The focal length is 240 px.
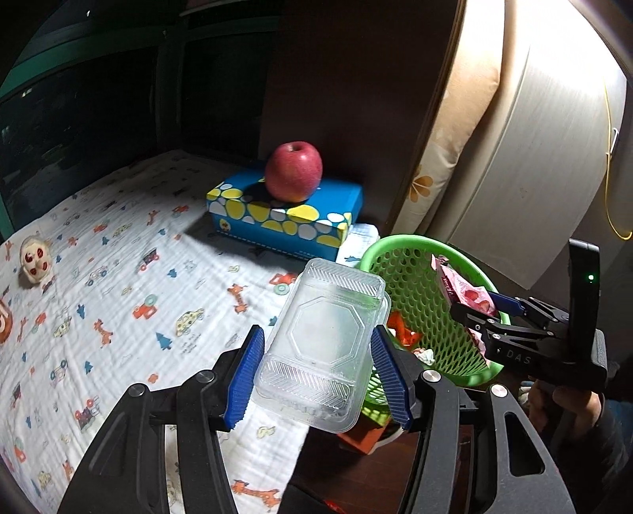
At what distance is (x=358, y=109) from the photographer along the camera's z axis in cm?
33.7

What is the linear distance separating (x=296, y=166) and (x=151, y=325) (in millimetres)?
284

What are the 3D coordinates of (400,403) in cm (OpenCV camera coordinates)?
(2.8, 4.4, 6.8)

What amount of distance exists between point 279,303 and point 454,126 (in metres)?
0.630

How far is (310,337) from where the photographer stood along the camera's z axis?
0.413ft

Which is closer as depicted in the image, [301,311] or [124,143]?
[301,311]

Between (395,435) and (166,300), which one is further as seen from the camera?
(395,435)

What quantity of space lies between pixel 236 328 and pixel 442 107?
69.6cm

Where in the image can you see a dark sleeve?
(605, 431)

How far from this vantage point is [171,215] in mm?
419

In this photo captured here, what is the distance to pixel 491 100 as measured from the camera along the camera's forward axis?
0.405m

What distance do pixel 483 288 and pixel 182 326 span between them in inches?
14.56

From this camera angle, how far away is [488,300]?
22.4 centimetres

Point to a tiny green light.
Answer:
(590, 278)

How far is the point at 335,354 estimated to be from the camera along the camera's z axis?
121 millimetres

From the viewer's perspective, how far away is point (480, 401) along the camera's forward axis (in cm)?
6.1

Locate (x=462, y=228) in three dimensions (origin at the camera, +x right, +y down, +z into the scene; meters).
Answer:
(0.418, -0.115, 0.600)

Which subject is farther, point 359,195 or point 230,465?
point 359,195

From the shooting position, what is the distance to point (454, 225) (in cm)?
62.3
